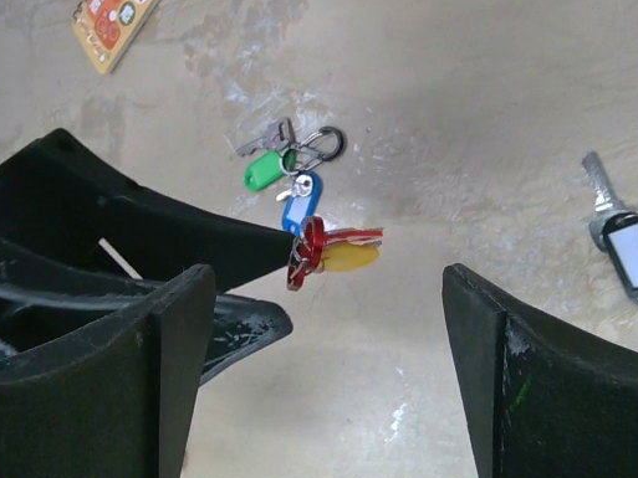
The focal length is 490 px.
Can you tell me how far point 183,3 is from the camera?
41.4 centimetres

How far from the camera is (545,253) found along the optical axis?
0.262m

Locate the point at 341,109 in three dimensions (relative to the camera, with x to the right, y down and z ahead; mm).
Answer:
(15, -88, 330)

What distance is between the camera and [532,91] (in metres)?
0.264

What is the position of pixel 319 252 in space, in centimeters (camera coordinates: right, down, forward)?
(0.0, 0.5, 19.3)

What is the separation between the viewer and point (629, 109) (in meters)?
0.239

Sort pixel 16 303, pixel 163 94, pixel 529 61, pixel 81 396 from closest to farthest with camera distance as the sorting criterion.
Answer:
pixel 81 396 → pixel 16 303 → pixel 529 61 → pixel 163 94

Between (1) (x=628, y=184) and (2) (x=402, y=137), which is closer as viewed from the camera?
(1) (x=628, y=184)

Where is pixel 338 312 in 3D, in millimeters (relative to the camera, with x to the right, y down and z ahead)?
(14, 50, 334)

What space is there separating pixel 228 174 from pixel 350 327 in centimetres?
15.5

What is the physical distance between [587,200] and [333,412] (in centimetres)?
20.9

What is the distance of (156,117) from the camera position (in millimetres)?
433

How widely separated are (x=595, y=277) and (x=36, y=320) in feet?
0.826

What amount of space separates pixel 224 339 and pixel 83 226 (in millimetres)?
88

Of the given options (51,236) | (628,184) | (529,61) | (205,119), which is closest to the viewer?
(51,236)

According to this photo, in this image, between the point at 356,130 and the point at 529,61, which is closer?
the point at 529,61

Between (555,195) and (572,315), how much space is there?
6.5cm

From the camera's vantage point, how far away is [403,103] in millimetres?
306

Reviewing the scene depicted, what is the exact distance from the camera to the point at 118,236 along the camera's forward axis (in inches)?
8.60

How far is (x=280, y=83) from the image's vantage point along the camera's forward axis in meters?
0.358

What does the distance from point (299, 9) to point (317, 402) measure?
0.282 metres

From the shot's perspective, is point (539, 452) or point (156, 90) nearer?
point (539, 452)

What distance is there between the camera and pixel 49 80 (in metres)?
0.530
